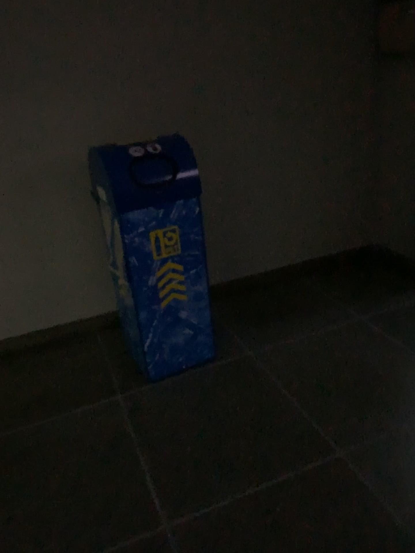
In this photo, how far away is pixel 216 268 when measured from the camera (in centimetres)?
290

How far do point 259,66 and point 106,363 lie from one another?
1.80 m

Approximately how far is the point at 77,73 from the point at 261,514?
204 cm

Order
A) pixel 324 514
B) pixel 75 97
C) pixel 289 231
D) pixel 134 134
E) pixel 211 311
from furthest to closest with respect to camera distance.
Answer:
pixel 289 231
pixel 211 311
pixel 134 134
pixel 75 97
pixel 324 514

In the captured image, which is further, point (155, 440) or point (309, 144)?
point (309, 144)

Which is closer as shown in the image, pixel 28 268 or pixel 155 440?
pixel 155 440

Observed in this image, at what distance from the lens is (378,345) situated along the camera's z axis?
230cm

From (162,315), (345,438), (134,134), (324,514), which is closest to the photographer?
(324,514)

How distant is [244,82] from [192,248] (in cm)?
110

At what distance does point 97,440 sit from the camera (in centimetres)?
188

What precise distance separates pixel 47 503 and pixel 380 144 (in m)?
2.70

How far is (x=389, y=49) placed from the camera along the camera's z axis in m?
2.68

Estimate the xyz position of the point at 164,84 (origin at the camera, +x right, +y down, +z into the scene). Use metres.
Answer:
(-0.22, -0.96, 2.39)

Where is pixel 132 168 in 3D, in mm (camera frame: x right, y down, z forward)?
(-294, -402, 1828)

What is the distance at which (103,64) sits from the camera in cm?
225

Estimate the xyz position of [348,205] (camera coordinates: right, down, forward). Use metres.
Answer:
(0.94, -0.44, 3.10)

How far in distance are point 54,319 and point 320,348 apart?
1468mm

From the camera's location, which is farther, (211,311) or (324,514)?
(211,311)

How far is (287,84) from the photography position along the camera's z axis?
264 cm

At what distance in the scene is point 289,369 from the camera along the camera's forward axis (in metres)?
2.19

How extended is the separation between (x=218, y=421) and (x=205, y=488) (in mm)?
330

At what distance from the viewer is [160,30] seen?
90.6 inches

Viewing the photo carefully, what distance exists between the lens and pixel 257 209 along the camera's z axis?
2.86 m
